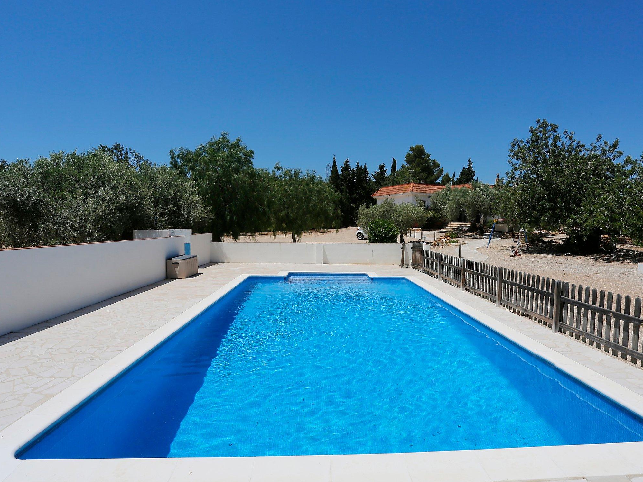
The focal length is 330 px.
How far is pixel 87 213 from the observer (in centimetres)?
1191

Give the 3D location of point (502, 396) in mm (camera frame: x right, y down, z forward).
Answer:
(2411, 2079, 4456)

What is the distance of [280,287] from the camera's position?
11.6 meters

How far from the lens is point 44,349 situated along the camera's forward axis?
4967mm

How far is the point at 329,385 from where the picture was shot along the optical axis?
188 inches

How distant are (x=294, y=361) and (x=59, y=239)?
11.8 metres

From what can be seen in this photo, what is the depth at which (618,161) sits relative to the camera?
1780cm

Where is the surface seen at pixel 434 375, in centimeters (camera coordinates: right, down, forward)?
(176, 208, 518)

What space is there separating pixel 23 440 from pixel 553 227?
2112 centimetres

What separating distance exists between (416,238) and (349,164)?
974 inches

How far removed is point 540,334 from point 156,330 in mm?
6875

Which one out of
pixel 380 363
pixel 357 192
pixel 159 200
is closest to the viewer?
pixel 380 363

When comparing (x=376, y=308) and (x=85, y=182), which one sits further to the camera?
(x=85, y=182)

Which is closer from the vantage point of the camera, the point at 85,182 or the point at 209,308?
the point at 209,308

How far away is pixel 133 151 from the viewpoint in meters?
45.1

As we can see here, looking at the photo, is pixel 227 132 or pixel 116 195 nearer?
pixel 116 195

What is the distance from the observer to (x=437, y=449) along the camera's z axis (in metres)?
3.36

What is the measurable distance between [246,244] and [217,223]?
18.3 ft

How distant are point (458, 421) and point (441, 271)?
837cm

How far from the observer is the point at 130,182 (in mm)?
13368

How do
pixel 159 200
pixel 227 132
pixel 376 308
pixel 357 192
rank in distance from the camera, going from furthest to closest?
pixel 357 192 > pixel 227 132 > pixel 159 200 > pixel 376 308

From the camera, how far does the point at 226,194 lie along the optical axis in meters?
20.7

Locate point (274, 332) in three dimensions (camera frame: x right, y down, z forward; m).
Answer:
(-0.99, 1.92, 6.98)
